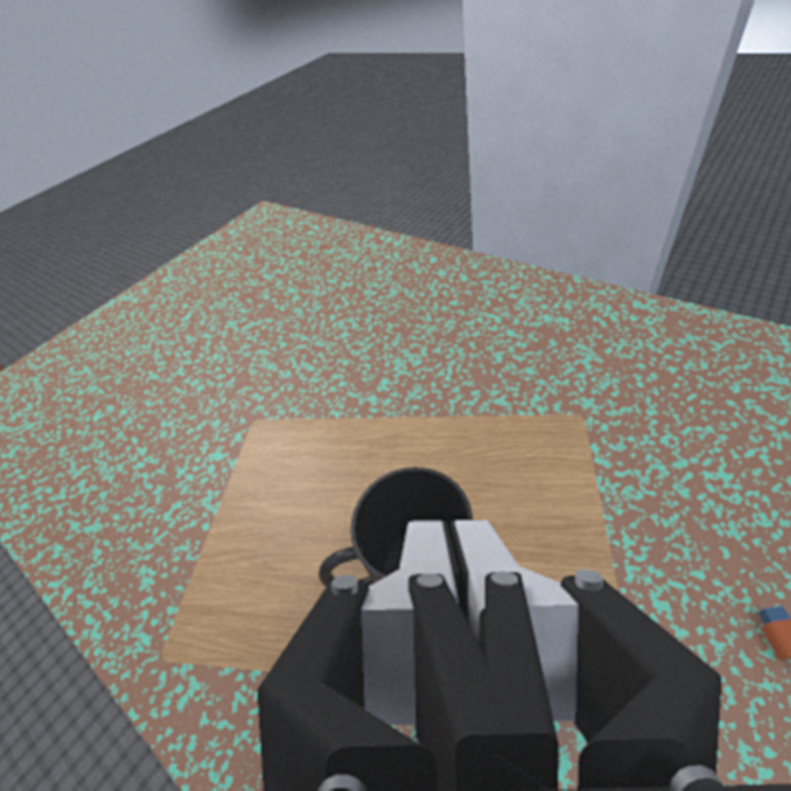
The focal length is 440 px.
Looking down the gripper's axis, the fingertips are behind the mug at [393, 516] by 0.253 m.
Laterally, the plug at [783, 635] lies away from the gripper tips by 0.251 m to the right.
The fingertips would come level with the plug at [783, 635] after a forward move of 0.176 m.
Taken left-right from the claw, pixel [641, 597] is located 0.177 m to the right.
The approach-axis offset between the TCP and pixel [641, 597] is 0.223 m.
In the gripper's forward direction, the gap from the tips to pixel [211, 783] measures 0.177 m.
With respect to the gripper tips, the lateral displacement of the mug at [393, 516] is 0.022 m to the left.
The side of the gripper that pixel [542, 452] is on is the right.
